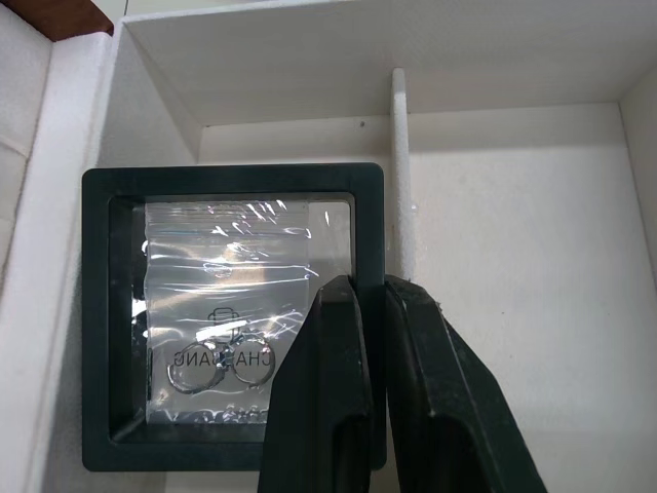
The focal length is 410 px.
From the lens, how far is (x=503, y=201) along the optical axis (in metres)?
0.136

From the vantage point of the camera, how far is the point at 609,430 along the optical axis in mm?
114

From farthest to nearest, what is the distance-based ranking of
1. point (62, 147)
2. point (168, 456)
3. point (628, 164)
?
point (628, 164), point (62, 147), point (168, 456)

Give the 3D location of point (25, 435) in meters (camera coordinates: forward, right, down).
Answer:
(0.088, -0.066, 0.041)

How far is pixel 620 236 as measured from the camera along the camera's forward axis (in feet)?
0.419

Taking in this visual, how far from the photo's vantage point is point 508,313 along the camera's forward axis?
0.126 metres

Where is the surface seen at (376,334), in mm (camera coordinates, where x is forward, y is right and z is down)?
(89, 11, 19)

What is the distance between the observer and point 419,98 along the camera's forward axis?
14.0cm

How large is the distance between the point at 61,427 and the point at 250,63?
0.110 metres

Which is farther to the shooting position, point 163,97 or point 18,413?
point 163,97

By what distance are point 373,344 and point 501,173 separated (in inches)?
3.33

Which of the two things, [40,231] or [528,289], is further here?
[528,289]

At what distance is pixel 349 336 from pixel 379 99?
0.099m

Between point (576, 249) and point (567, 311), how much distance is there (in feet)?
0.068

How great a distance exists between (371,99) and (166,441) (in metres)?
0.119

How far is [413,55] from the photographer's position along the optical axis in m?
0.120

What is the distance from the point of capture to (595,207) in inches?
5.17

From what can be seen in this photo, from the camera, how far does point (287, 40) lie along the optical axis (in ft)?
0.380

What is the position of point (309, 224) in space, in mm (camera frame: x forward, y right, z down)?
(101, -5, -5)

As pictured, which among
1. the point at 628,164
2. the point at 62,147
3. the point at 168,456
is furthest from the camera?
the point at 628,164

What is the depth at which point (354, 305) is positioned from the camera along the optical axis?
7.6cm

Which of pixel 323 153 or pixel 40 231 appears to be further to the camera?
pixel 323 153

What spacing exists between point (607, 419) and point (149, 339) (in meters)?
0.127
